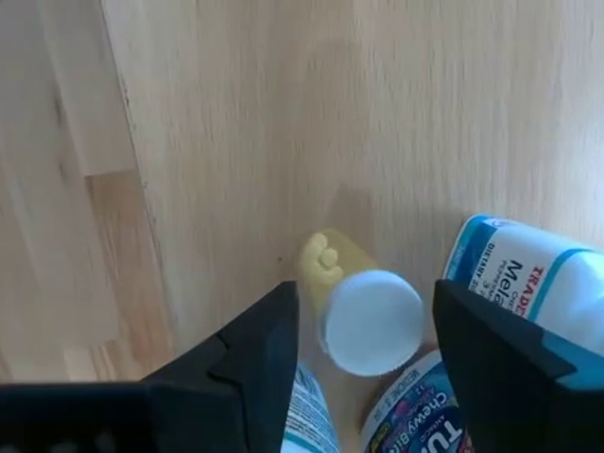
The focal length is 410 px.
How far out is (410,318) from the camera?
99mm

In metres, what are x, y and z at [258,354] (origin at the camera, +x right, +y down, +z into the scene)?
(-0.007, 0.021, 0.067)

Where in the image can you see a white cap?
[363, 320]

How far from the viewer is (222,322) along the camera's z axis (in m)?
0.158

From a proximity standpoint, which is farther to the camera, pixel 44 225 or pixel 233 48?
pixel 44 225

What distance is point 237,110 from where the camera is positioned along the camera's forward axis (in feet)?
0.463

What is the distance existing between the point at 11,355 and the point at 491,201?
32.9 cm

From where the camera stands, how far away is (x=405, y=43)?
0.149 metres

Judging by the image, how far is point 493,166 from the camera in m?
0.163

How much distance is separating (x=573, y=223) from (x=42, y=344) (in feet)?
1.121

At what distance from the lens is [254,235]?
15.2 centimetres

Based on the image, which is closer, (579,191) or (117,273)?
(579,191)

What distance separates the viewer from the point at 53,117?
26.9cm

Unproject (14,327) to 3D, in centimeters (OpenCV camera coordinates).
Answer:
(-19.9, 7.0, 29.5)

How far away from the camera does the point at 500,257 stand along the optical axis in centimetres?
13.3

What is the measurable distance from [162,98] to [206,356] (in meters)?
0.099

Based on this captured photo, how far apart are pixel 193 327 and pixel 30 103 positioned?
203 millimetres

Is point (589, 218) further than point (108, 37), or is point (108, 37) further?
point (589, 218)
